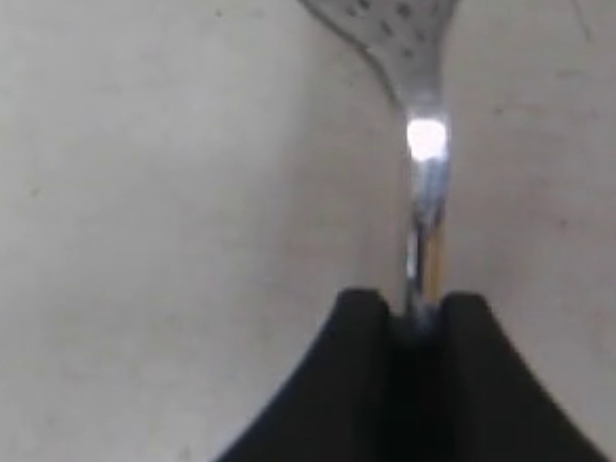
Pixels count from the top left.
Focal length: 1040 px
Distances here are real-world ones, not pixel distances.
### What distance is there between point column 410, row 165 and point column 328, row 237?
around 1.4 cm

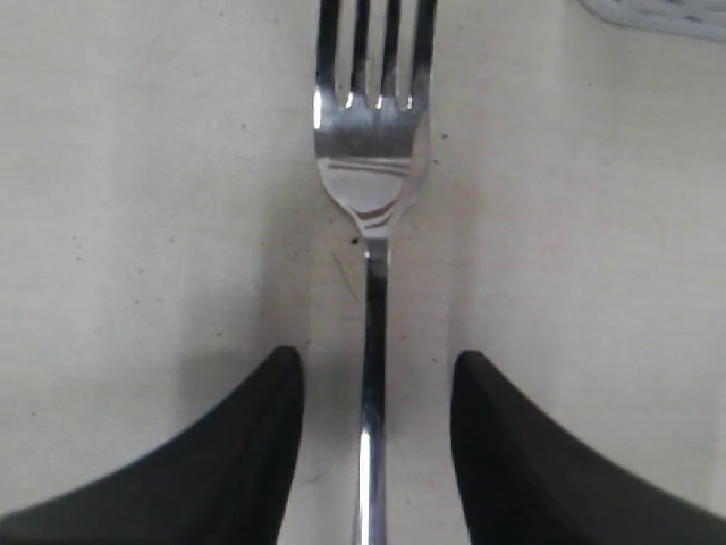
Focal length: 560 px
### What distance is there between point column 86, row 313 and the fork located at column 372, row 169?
around 6.7 cm

